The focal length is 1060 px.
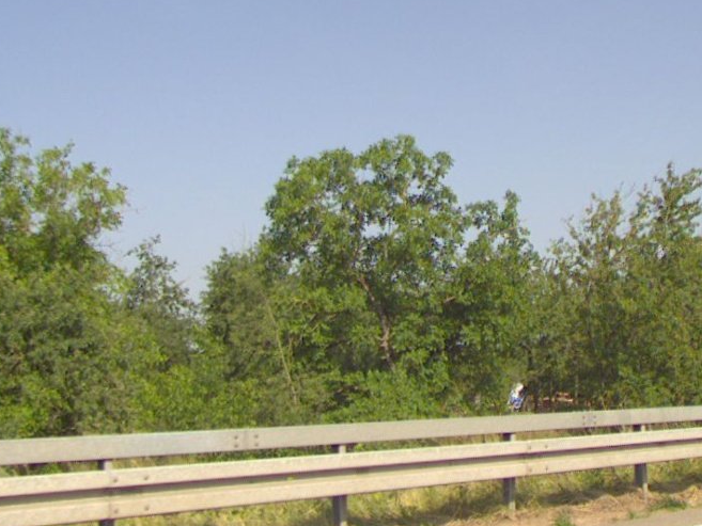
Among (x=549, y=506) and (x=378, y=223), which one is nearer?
(x=549, y=506)

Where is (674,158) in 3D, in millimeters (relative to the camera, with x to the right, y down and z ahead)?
(11726, -3631, 38407)

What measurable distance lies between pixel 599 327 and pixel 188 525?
2769 cm

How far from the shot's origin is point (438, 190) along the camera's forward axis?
41.8 metres

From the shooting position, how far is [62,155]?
32.4 meters

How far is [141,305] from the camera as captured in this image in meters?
48.6

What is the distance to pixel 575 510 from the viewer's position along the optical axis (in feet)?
33.1

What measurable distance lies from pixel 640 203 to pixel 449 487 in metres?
30.3

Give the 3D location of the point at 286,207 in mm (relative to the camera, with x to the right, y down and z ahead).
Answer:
(-2317, -1943, 39304)

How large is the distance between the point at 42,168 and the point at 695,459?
24165 mm

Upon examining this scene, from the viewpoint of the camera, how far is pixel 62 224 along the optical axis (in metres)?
32.5

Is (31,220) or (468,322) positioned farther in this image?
(468,322)

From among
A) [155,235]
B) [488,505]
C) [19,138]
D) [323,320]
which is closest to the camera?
[488,505]

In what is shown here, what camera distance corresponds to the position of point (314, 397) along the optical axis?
4236 cm

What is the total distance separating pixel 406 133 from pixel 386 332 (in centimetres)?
751

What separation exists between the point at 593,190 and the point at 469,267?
5.47m

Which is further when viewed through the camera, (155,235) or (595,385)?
(155,235)

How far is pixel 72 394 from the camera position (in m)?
23.3

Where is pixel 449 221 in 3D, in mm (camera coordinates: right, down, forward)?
(4114, -1648, 44114)

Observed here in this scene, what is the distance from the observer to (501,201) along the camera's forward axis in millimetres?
41673

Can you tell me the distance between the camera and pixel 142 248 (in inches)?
1899

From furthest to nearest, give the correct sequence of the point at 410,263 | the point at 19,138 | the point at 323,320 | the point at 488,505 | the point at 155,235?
the point at 155,235
the point at 410,263
the point at 323,320
the point at 19,138
the point at 488,505

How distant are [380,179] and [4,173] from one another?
621 inches
